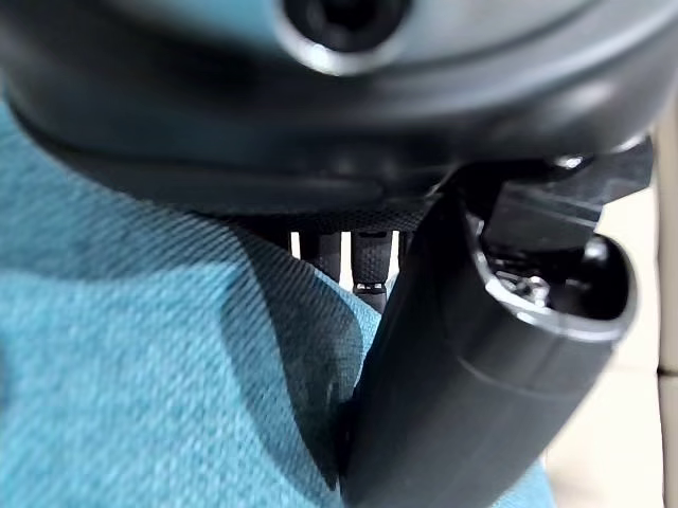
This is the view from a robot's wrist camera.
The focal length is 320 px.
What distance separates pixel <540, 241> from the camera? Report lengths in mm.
~62 millimetres

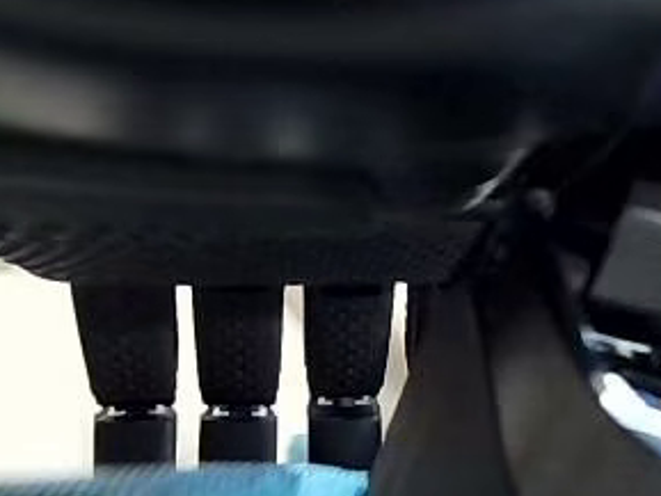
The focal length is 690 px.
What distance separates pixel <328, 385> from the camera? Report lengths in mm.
~143 millimetres

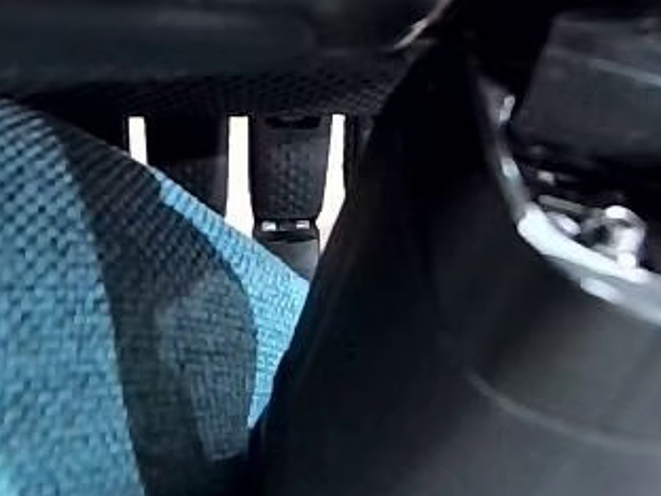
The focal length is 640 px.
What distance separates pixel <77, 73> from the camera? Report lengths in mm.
~63 millimetres

